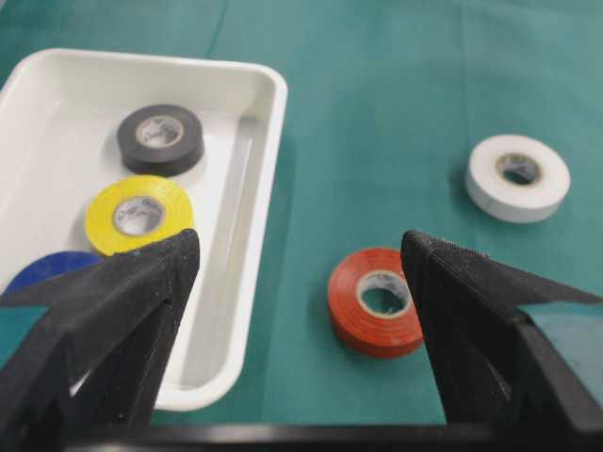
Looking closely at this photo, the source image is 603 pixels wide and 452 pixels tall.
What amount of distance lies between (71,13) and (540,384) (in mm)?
621

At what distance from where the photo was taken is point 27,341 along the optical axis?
0.298 ft

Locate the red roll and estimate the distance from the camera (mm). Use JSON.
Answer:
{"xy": [377, 301], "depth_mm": 407}

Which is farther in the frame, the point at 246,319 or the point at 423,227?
the point at 423,227

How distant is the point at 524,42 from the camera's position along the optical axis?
591 mm

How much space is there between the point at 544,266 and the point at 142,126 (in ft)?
1.058

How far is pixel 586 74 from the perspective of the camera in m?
0.564

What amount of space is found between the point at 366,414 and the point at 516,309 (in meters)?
0.279

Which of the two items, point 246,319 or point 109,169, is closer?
point 246,319

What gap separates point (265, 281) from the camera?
0.418 m

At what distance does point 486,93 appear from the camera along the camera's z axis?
21.40 inches

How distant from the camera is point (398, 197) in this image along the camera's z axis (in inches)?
18.39

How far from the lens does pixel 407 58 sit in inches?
22.48

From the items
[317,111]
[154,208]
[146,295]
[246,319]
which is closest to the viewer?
[146,295]

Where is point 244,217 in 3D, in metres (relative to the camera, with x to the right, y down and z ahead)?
(-0.035, -0.002, 0.433)

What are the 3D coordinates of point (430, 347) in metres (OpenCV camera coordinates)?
(0.033, 0.030, 0.144)

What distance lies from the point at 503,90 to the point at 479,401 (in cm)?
47.6

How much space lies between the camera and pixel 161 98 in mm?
513
